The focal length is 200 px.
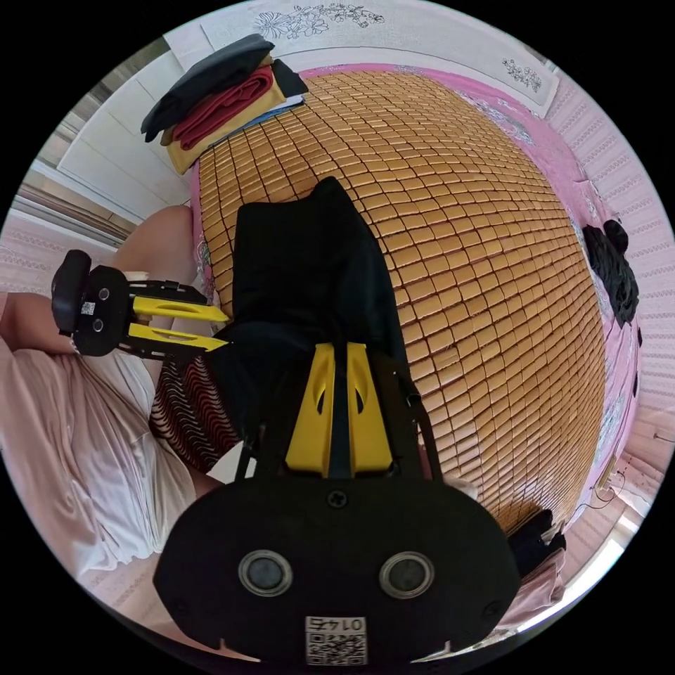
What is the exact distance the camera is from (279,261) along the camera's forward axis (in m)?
0.24

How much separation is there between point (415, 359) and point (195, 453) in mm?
474

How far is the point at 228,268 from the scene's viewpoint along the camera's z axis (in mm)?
256

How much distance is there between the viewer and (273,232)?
0.787 ft

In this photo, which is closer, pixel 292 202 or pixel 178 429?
pixel 292 202

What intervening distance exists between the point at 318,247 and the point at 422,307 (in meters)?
0.16

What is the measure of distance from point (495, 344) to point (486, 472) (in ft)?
0.75

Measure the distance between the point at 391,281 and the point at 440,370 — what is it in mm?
139

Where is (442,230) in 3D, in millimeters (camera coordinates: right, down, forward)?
(157, -172, 244)

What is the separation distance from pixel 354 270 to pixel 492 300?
0.22 meters

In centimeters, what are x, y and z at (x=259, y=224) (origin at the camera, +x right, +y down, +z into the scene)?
(-11.3, -17.2, 24.0)

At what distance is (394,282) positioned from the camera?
0.815 ft

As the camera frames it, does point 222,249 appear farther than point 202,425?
No

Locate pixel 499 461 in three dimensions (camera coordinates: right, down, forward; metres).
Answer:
(0.290, 0.211, 0.245)

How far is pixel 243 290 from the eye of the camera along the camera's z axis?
0.806ft

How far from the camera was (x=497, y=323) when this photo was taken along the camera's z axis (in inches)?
9.67

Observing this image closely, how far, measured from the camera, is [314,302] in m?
0.24

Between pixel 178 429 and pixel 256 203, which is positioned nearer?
pixel 256 203

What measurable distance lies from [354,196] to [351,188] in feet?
0.06

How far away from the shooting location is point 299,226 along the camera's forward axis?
0.24 meters

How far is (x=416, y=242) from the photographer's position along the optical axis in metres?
0.25
